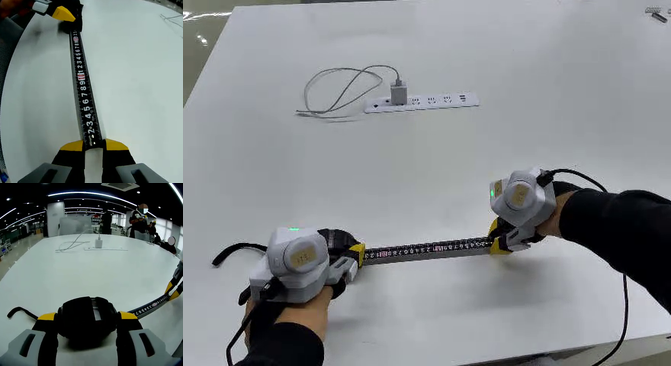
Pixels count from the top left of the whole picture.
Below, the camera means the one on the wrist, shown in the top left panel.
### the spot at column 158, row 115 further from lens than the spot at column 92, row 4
No

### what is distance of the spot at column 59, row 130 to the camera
About 13.2 centimeters

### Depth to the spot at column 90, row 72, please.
About 16.5 centimeters

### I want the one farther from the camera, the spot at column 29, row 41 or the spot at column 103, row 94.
The spot at column 29, row 41

